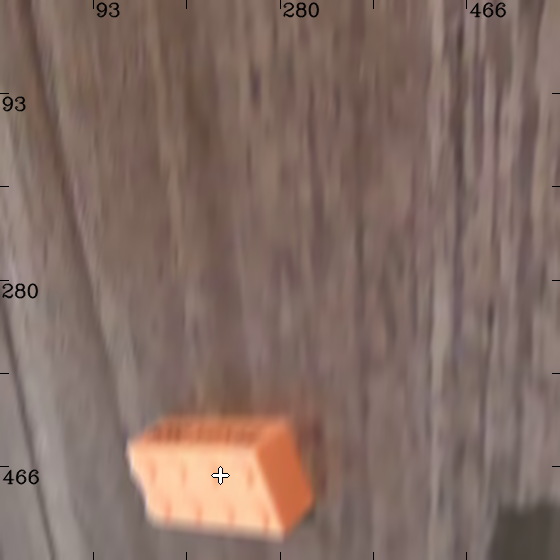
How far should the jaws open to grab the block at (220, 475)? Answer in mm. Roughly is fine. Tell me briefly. About 20 mm.
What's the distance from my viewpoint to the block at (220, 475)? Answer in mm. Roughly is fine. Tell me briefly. 156 mm, roughly.
